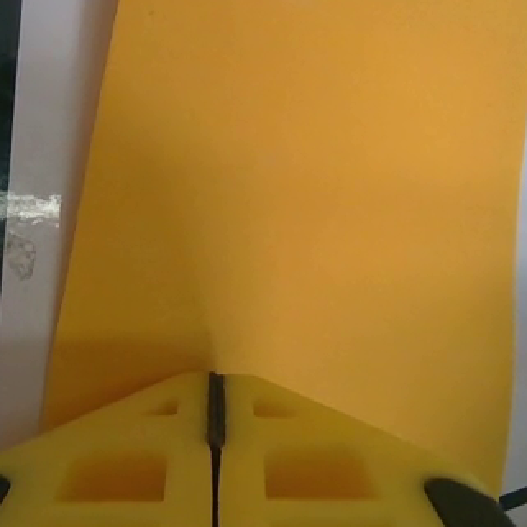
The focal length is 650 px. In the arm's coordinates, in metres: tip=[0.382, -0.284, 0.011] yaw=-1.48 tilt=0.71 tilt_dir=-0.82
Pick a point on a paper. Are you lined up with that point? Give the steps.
Paper: pixel (316, 150)
Going straight down, the gripper lands at: (206, 399)
Error right in the picture ~ 0.019 m
Error up in the picture ~ 0.036 m
Picture right, in the arm's axes = (cos(yaw), sin(yaw)) = (cos(-1.48), sin(-1.48)) = (0.091, -0.996)
Picture up, in the arm's axes = (-sin(yaw), cos(yaw)) = (0.996, 0.091)
Move = error right * picture right + error up * picture up = 0.019 * (0.091, -0.996) + 0.036 * (0.996, 0.091) = (0.038, -0.016) m
Target = tip + move = (0.382, -0.284) + (0.038, -0.016) = (0.420, -0.300) m
Distance to move = sqrt(0.038**2 + (-0.016)**2) = 0.041 m
Lined up (within 0.02 m)? 0.041 >= 0.02, so no
